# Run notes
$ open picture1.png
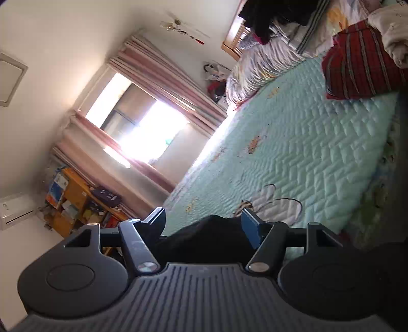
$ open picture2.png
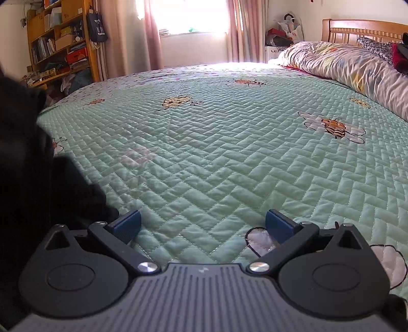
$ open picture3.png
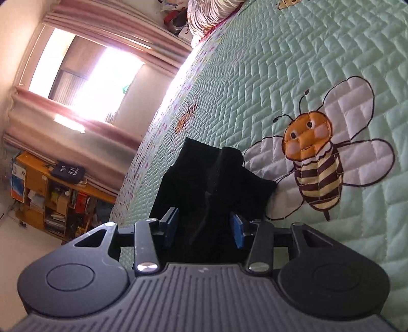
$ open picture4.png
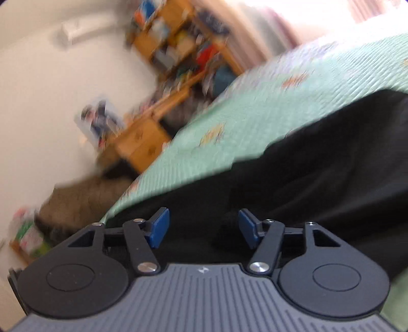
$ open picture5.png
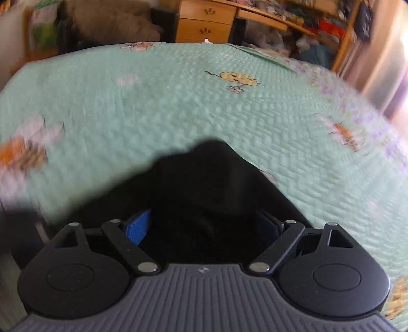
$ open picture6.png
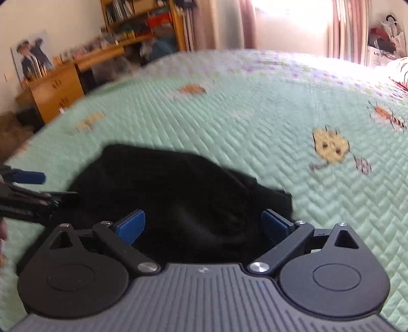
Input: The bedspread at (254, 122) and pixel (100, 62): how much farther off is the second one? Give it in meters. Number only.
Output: 0.94
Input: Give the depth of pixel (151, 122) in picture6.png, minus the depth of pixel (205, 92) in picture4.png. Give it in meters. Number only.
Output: -1.85
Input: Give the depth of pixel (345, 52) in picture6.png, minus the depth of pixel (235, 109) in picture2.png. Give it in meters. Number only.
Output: 0.98
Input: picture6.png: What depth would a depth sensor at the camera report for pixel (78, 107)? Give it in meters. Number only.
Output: 0.62
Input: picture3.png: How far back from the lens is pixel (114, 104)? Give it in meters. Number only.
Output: 2.16
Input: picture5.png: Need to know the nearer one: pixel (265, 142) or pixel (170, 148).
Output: pixel (170, 148)
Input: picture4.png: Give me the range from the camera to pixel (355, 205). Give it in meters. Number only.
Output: 0.12
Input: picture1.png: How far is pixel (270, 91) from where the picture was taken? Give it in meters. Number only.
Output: 0.76
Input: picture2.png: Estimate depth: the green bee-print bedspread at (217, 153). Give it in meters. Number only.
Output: 0.23
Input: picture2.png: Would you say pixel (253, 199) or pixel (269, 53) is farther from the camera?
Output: pixel (269, 53)
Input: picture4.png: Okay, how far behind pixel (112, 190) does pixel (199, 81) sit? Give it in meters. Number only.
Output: 1.01
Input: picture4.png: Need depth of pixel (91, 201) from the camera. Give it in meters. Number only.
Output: 1.05
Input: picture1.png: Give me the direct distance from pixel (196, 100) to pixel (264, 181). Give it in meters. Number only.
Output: 2.42
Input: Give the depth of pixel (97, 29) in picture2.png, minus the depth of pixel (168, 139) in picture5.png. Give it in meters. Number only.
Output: 1.20
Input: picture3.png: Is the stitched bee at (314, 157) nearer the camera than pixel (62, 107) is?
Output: Yes
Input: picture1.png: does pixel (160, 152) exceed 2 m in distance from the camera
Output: Yes
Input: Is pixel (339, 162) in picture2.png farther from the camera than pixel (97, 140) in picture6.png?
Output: No
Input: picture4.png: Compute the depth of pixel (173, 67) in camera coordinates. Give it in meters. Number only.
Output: 2.20
